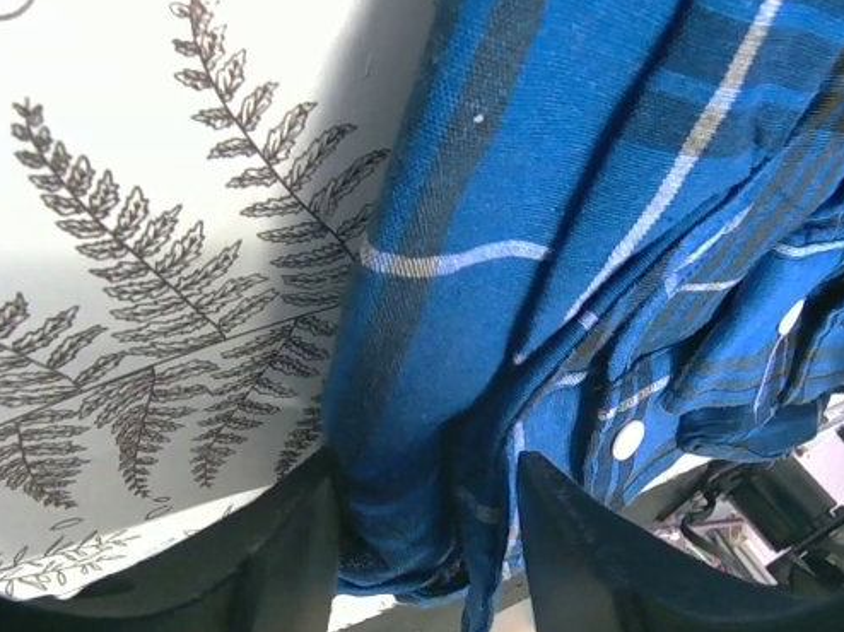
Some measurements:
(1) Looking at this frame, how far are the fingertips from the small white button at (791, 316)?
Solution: about 4.9 in
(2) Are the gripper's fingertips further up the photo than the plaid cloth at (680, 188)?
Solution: no
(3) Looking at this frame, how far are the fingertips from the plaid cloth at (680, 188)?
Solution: about 3.1 in
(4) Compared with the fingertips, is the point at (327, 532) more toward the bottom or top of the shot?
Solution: bottom
